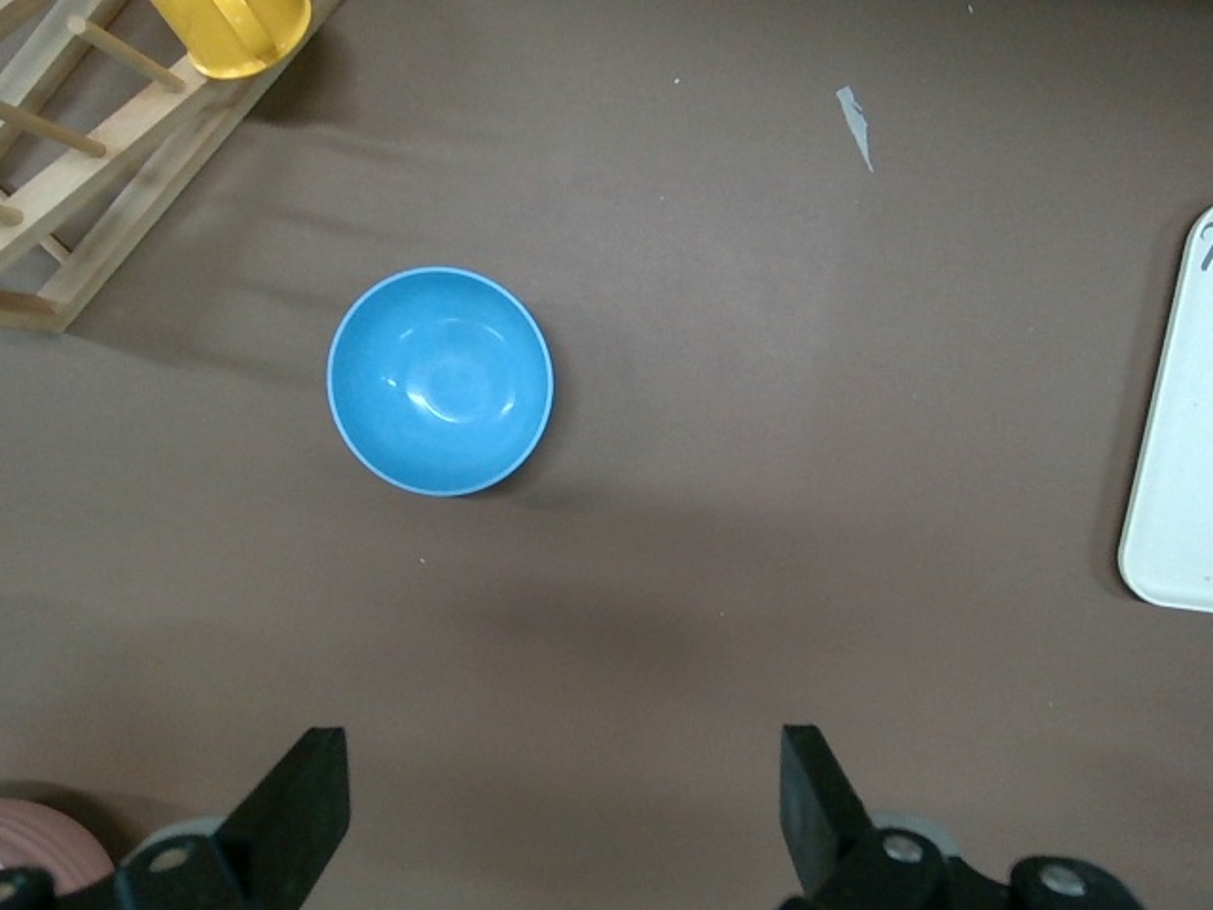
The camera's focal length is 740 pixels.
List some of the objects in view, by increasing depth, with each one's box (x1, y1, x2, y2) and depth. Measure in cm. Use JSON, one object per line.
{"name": "wooden dish rack", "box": [0, 0, 294, 332], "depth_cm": 42.9}
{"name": "torn paper scrap", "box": [836, 85, 874, 173], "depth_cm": 46.1}
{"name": "blue bowl", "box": [328, 267, 553, 497], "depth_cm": 47.5}
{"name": "pink plate", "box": [0, 800, 114, 895], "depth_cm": 48.0}

